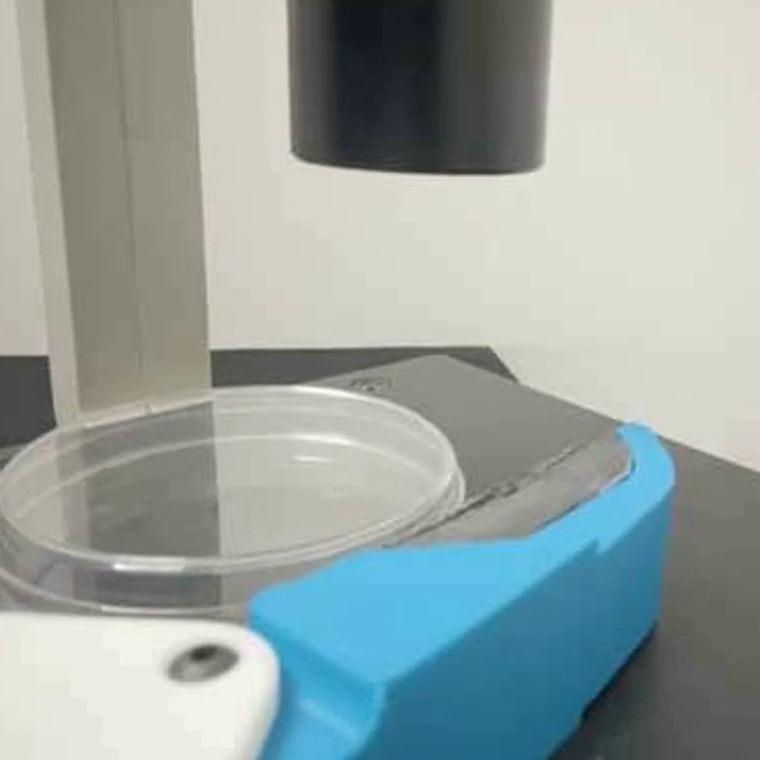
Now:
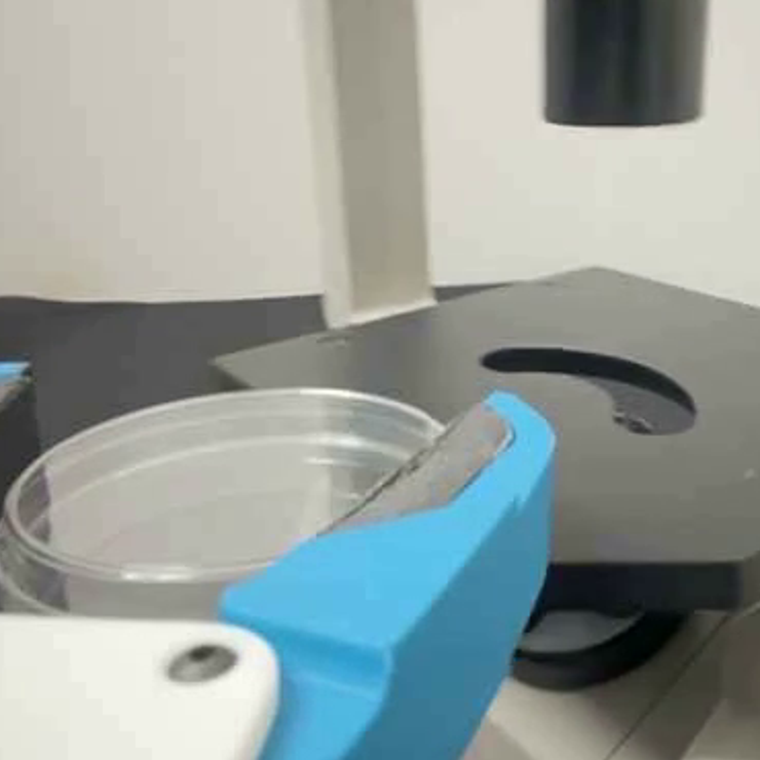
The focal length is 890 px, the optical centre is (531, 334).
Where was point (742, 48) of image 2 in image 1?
out of view
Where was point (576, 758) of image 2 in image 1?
out of view
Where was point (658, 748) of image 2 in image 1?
out of view
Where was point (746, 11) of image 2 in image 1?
out of view
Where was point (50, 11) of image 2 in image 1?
out of view
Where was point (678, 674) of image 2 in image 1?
out of view
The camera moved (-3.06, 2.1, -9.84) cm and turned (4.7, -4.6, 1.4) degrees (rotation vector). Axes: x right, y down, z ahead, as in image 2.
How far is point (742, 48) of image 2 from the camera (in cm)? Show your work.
In image 1: out of view, so can't triangulate
Depth by eye ≈ 79.6 cm
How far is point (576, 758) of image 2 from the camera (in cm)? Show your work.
In image 1: out of view, so can't triangulate
Depth by eye ≈ 24.4 cm
